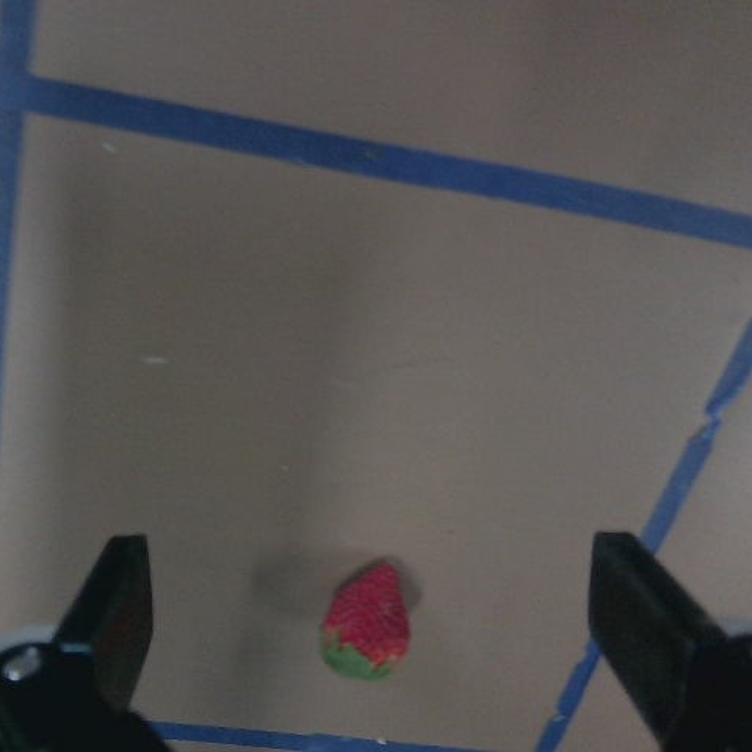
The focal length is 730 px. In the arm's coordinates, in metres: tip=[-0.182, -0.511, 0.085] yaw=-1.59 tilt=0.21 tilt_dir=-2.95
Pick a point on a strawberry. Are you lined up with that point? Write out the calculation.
Strawberry: at (367, 630)
Going straight down, the gripper lands at: (343, 384)
Offset right in the image ≈ 0.007 m
Offset up in the image ≈ -0.083 m
Image right, in the arm's axes = (cos(yaw), sin(yaw)) = (cos(-1.59), sin(-1.59)) = (-0.019, -1.000)
Image up, in the arm's axes = (-sin(yaw), cos(yaw)) = (1.000, -0.019)
Move = offset right * image right + offset up * image up = 0.007 * (-0.019, -1.000) + (-0.083) * (1.000, -0.019) = (-0.083, -0.005) m
Target = tip + move = (-0.182, -0.511) + (-0.083, -0.005) = (-0.265, -0.516) m
Length of the move = sqrt((-0.083)^2 + (-0.005)^2) = 0.083 m
Lined up (within 0.02 m)? 0.083 >= 0.02, so no
